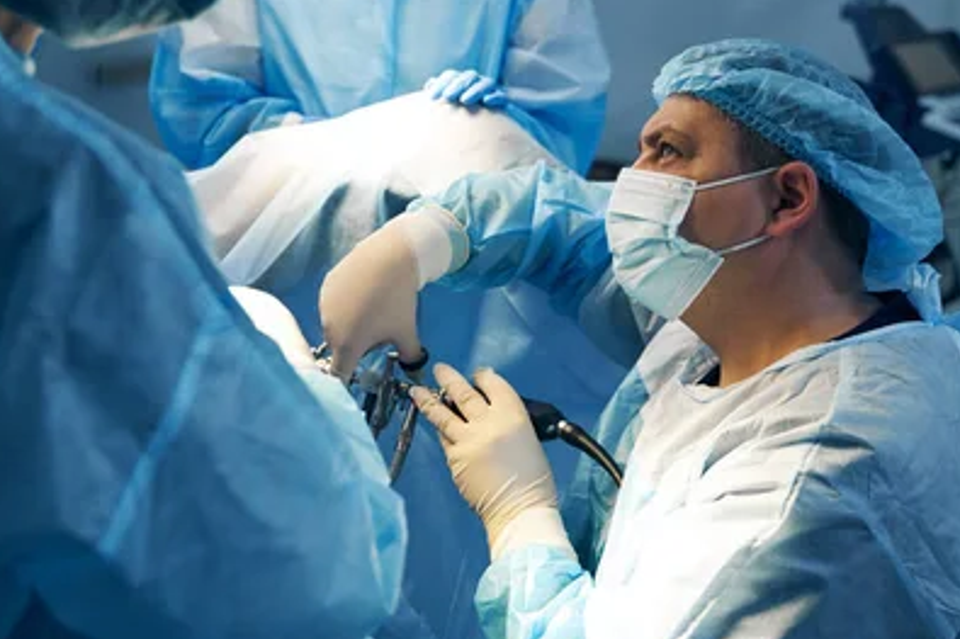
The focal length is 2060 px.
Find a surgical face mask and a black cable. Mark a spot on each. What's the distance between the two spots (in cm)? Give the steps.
Surgical face mask: at (662, 241), depth ≈ 199.0 cm
Black cable: at (569, 436), depth ≈ 208.4 cm
Gap across the image ≈ 21.5 cm
Depth gap = 208.4 - 199.0 = 9.4 cm
Straight-line distance = sqrt(gap across the image^2 + depth gap^2) = sqrt(21.5^2 + 9.4^2) = 23.5 cm
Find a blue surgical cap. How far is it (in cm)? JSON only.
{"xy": [820, 139], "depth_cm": 192.0}
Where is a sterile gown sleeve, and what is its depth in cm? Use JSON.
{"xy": [560, 61], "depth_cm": 277.8}
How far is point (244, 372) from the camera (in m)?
1.459
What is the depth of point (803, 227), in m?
1.947
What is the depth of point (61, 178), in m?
1.418
